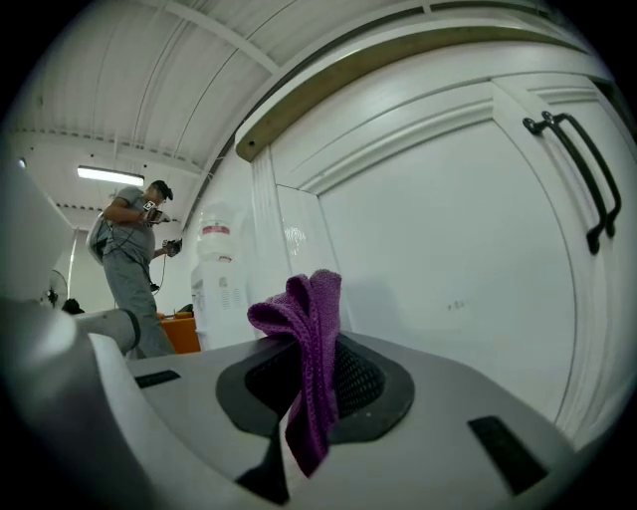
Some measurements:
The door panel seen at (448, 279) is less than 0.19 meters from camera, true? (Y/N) Y
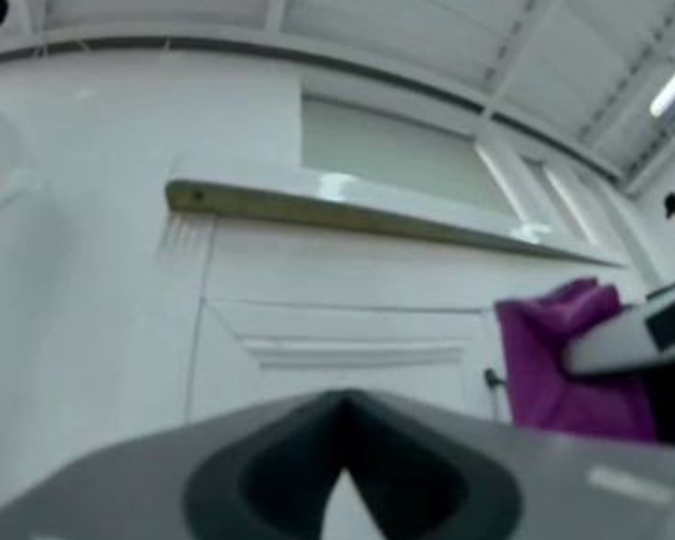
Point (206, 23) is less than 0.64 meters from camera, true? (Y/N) N
